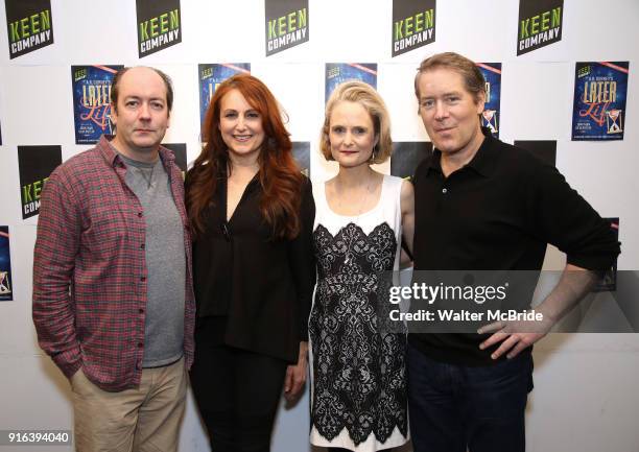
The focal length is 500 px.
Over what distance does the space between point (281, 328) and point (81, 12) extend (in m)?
1.61

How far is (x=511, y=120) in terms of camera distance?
87.2 inches

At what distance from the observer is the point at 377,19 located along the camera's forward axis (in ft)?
7.03

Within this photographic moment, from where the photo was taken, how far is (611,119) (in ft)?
7.27

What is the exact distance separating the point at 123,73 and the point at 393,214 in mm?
957

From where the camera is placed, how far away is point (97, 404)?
1543 mm

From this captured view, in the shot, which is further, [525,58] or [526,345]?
[525,58]

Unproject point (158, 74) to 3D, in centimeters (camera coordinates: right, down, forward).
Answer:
(-51, -48, 159)

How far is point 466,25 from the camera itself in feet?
7.06

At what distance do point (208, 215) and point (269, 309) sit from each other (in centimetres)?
37

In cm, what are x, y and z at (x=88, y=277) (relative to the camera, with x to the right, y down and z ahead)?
(-68, 15, 149)

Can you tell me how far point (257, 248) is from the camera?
1617 millimetres

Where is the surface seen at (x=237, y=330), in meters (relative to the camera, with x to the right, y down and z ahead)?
(-0.26, 0.33, 1.60)

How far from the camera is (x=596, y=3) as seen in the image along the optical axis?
215 centimetres

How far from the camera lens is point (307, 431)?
2375 mm

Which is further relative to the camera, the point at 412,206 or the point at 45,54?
the point at 45,54

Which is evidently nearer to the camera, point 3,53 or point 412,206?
point 412,206

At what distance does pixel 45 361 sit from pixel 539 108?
8.27 ft

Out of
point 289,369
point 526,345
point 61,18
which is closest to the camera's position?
point 526,345

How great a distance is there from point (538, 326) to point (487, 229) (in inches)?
13.8

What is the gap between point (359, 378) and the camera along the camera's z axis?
63.2 inches

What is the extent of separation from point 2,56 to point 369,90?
164 centimetres

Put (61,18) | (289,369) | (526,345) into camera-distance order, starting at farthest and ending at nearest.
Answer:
(61,18), (289,369), (526,345)
